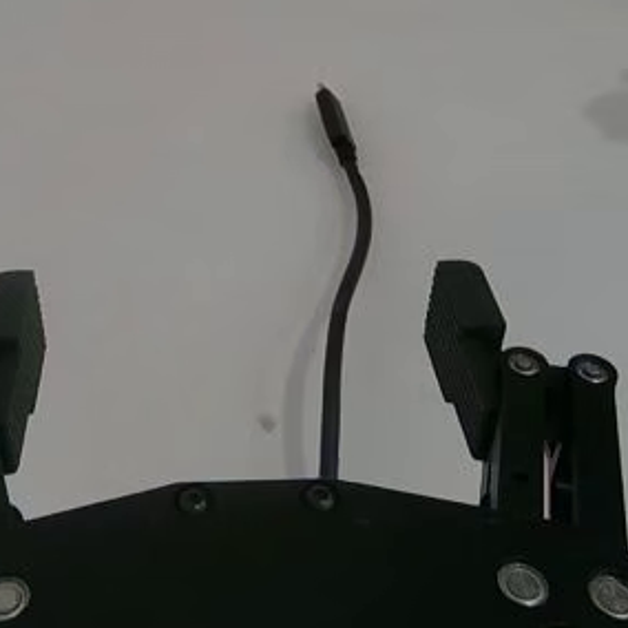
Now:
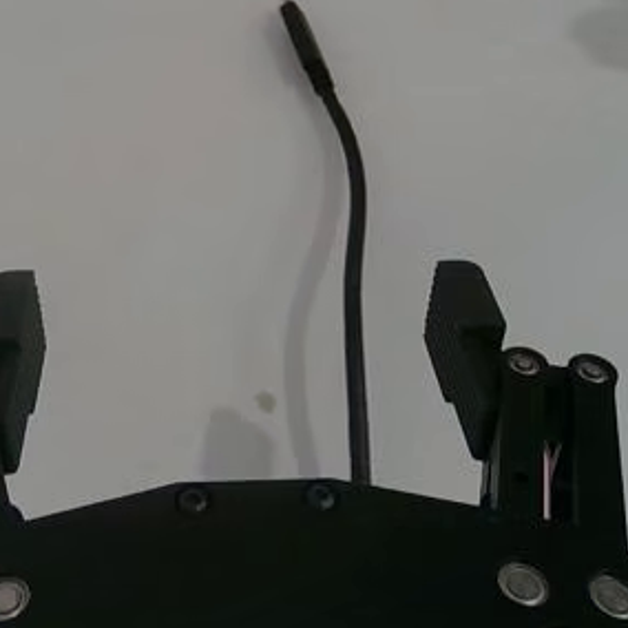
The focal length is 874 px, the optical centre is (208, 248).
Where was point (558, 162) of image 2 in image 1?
[561, 224]
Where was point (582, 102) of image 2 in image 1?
[590, 173]
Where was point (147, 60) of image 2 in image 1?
[196, 144]
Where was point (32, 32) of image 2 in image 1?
[103, 122]
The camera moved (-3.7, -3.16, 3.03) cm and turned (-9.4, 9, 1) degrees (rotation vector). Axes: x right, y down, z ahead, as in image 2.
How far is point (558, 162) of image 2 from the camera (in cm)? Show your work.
In image 1: (561, 224)
Lens distortion: small
Corrected for the turn = (561, 224) rotated by (9.4, -9, -1) degrees = (413, 78)
Shift in x = 413 - 558 = -145 px
Pixels from centre = 413 - 208 = 205 px
Depth = (focal length * move right - pixels from centre * move ahead) / shift = (874 * (-3.7) - 205 * 3.03) / (-145) = (-3233.8 - 621.15) / (-145) = -3854.95 / (-145) = 26.6 cm
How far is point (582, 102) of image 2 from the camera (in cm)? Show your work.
In image 1: (590, 173)
Lens distortion: small
Corrected for the turn = (590, 173) rotated by (9.4, -9, -1) degrees = (441, 28)
Shift in x = 441 - 582 = -141 px
Pixels from centre = 441 - 208 = 233 px
Depth = (focal length * move right - pixels from centre * move ahead) / shift = (874 * (-3.7) - 233 * 3.03) / (-141) = (-3233.8 - 705.99) / (-141) = -3939.79 / (-141) = 27.9 cm
